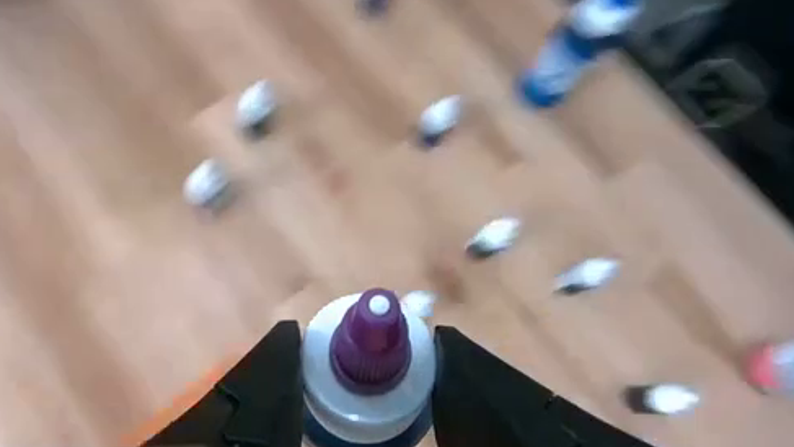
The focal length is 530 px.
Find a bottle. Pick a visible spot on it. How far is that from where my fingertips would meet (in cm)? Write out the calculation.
Where the fingertips would meet: at (382, 354), depth ≈ 11.0 cm
Bottle: at (607, 10), depth ≈ 32.1 cm
Ahead = object depth - fingertip depth = 32.1 - 11.0 = 21.1 cm
Right of the fingertips ≈ 15.8 cm
Down from the fingertips ≈ -17.4 cm
Total distance = √(ahead² + right² + down²) = √(21.1² + 15.8² + (-17.4)²) = 31.6 cm
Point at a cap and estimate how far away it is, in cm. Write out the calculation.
Position in the image: (370, 349)
Edge pixels: (331, 340), (408, 340)
Span in the image = 408 - 331 = 77 px
True span ≈ 1.3 cm
Distance = focal length · true span / span in the image = 530 · 1.3 / 77 = 8.9 cm
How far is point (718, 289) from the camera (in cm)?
39.4
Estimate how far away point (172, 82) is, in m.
0.374
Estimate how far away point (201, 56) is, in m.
0.382
